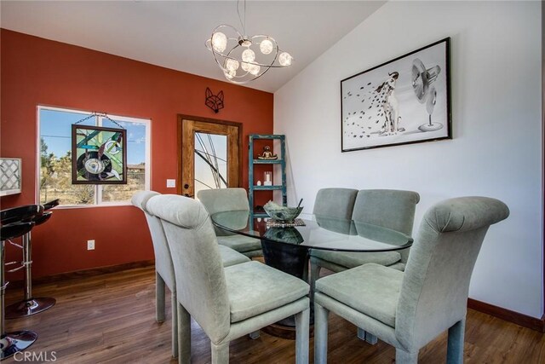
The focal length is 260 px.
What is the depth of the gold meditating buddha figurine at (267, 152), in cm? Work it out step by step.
Endpoints: (257, 157), (278, 157)
Actual span ≈ 35.4 cm
Span in pixels = 278 - 257 = 21 px
Depth = focal length * actual span / span in pixels = 260 * 35.4 / 21 = 438.3 cm
